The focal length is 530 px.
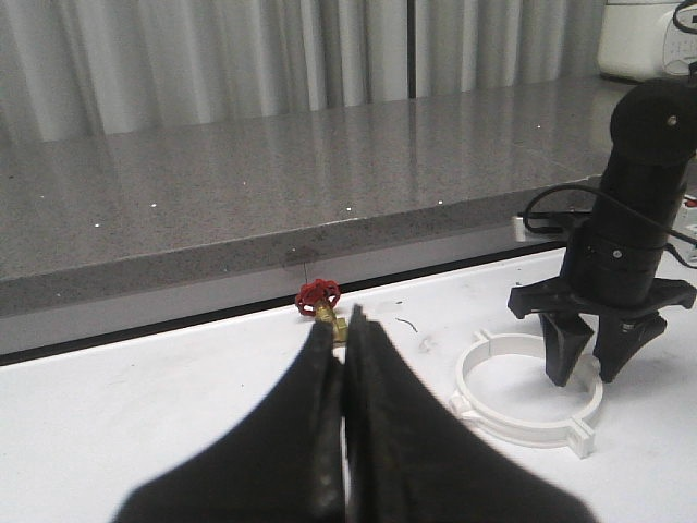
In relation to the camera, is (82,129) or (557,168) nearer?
(557,168)

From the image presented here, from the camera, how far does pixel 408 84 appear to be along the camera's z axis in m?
1.310

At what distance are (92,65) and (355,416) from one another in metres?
1.159

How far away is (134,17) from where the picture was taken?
1084 millimetres

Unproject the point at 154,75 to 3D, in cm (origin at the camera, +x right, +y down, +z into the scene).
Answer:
(-41.3, -34.1, 113.6)

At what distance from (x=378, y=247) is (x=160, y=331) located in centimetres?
26.7

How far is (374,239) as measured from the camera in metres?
0.633

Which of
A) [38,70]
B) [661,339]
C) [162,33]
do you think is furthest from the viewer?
[162,33]

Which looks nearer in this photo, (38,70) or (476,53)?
(38,70)

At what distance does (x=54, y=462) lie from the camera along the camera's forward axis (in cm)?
44.0

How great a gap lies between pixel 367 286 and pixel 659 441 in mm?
341

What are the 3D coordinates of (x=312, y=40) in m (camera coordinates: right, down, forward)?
(-0.083, -0.432, 1.180)

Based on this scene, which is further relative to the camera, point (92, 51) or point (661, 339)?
point (92, 51)

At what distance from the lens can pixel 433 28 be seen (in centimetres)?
126.9

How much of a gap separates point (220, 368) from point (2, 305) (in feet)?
0.763

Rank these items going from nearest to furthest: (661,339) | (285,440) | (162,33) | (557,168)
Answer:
(285,440) → (661,339) → (557,168) → (162,33)

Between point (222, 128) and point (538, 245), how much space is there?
69.6cm

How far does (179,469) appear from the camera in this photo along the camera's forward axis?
0.063m

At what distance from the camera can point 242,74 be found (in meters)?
1.195

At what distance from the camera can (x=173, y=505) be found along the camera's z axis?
55mm

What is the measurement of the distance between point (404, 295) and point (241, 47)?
77.7 cm

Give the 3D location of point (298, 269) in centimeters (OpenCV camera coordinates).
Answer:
(-5.9, 3.8, 62.5)

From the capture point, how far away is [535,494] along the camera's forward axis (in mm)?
58
